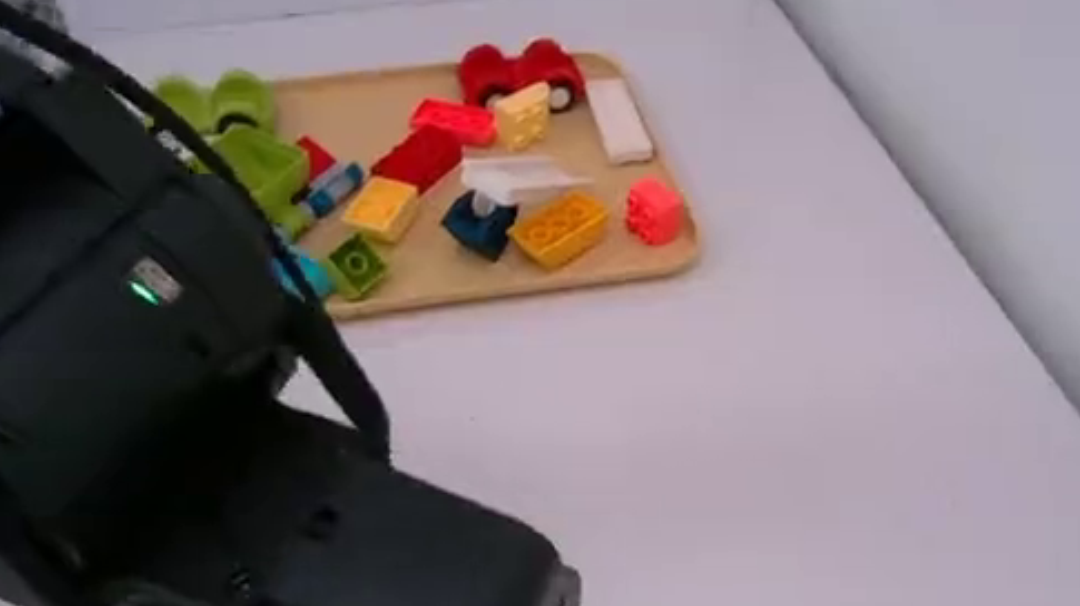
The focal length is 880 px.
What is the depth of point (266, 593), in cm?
16.4
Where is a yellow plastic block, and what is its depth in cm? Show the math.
Pixel: (566, 228)
Opposite edges: (526, 251), (601, 207)
Size in pixels = sqrt((601 - 526)^2 + (251 - 207)^2) = 87 px
Real size ≈ 5.9 cm
Distance = focal length * real size / size in pixels = 880 * 5.9 / 87 = 59.7 cm
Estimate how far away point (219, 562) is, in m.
0.168
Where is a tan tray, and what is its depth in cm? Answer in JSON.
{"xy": [355, 116], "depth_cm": 67.2}
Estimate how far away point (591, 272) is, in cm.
57.1
